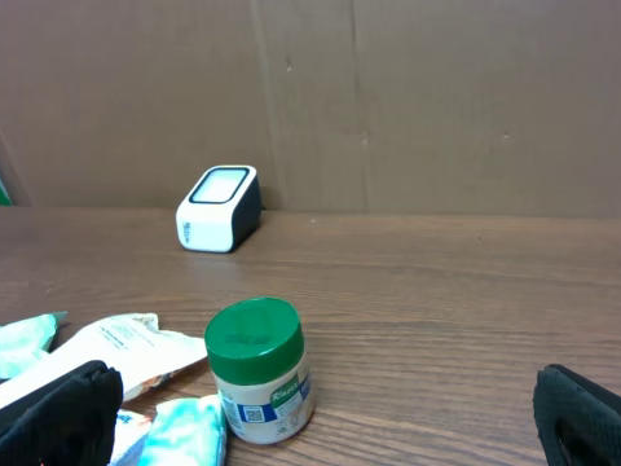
What is the Euclidean distance between pixel 505,278 and pixel 386,223?
A. 32.6 cm
B. 51.8 cm
C. 20.6 cm
D. 82.1 cm
C

What is the Euclidean distance between pixel 441,298 and pixel 566,298?
A. 12.0 cm
B. 20.7 cm
C. 7.0 cm
A

What is the Euclidean distance between pixel 291,332 and pixel 519,341?
A. 21.1 cm
B. 9.8 cm
A

How far away does pixel 573,133 sit from the point where this was shot?
A. 28.9 cm
B. 50.5 cm
B

Estimate depth: pixel 441,298.
A. 70.5 cm
B. 42.7 cm
C. 116.5 cm
B

